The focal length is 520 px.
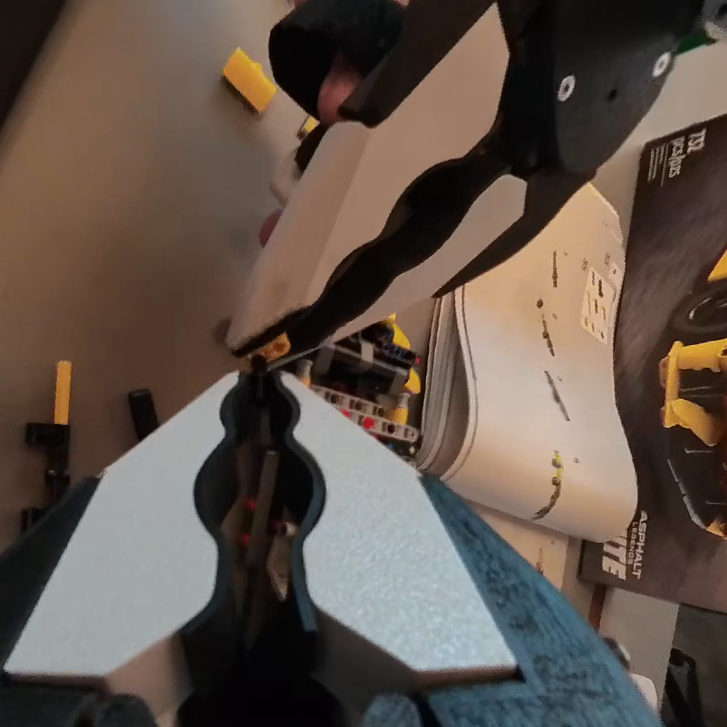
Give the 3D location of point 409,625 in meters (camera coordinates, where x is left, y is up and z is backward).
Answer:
(-0.006, -0.035, -0.067)

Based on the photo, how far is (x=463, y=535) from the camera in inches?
3.34

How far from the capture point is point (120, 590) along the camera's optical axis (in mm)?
65

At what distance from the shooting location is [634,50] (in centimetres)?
17.6

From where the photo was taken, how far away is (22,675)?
0.052 metres

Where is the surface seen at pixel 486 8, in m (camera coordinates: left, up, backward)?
(-0.026, 0.080, -0.140)

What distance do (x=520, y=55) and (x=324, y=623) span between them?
0.508 ft

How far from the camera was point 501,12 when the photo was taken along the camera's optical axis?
0.471 feet

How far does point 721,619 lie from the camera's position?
2.619 meters

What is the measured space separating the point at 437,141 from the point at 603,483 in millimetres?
300

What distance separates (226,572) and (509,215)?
150 mm

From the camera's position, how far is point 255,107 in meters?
0.253

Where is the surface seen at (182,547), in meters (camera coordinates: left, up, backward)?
(0.028, -0.029, -0.074)

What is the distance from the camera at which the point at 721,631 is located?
2.609 metres

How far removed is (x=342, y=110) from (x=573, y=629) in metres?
0.125

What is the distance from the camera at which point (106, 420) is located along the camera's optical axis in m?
0.192
